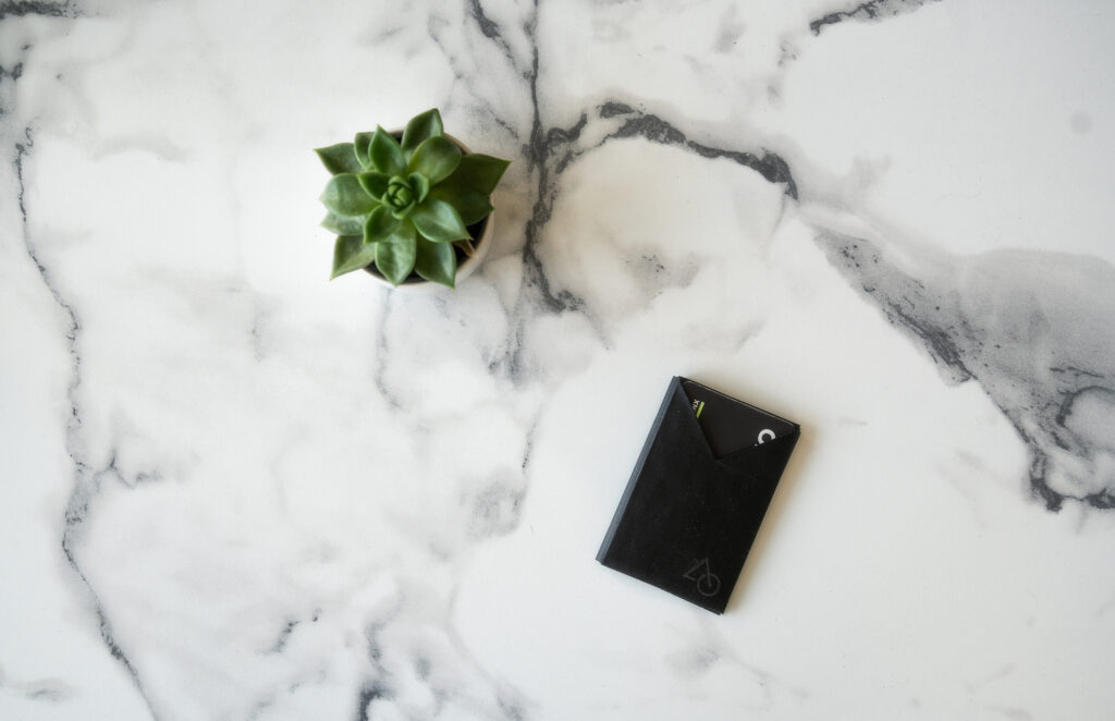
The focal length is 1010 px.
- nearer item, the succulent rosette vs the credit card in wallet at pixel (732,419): The succulent rosette
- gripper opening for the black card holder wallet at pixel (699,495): 2.6 inches
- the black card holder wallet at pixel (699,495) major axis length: 3.8 inches
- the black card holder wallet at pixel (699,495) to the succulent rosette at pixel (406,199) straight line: 7.7 inches
